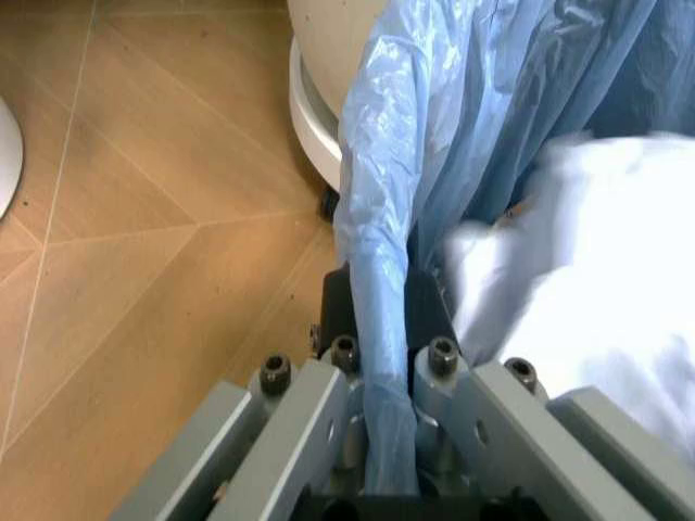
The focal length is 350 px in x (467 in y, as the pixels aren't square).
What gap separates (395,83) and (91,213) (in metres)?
0.524

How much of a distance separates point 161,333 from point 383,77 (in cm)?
40.9

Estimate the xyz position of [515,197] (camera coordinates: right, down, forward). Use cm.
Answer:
(10.1, -3.0, 20.6)

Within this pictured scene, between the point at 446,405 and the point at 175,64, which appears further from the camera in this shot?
the point at 175,64

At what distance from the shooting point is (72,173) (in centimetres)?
51.2

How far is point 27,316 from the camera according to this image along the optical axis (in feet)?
1.392

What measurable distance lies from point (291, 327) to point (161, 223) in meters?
0.223

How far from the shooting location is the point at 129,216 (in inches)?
19.47

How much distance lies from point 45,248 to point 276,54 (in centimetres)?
44.3

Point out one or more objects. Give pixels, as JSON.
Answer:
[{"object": "crumpled white paper", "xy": [608, 293]}]

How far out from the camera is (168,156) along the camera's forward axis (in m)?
0.544

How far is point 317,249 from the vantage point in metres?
0.505

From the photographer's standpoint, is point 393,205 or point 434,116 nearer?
point 393,205

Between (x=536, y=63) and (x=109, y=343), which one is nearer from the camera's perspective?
(x=536, y=63)

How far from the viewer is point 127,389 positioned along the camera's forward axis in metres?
0.404

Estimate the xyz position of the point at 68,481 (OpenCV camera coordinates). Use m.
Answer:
(-0.288, 0.170, 0.363)

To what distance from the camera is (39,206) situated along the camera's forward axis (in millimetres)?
485

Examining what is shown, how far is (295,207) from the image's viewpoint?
1.742ft
